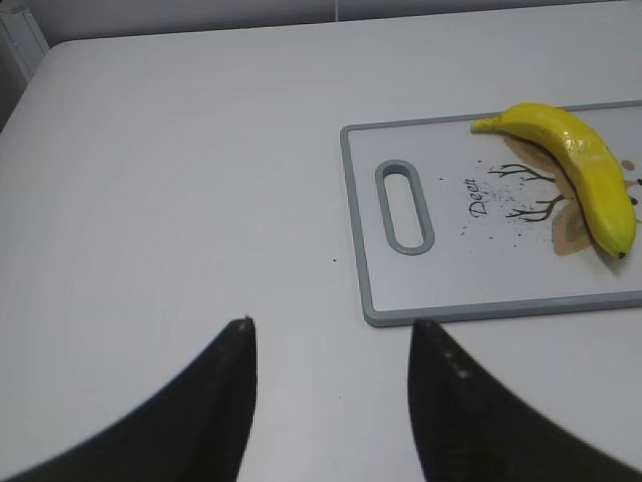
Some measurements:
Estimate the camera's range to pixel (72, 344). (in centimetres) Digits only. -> 37.2
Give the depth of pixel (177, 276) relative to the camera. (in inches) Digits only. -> 16.0
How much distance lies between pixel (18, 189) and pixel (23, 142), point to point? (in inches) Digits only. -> 2.9
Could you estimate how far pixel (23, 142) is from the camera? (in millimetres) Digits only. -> 527
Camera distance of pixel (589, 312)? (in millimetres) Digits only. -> 372
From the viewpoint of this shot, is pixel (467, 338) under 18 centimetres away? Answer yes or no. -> no
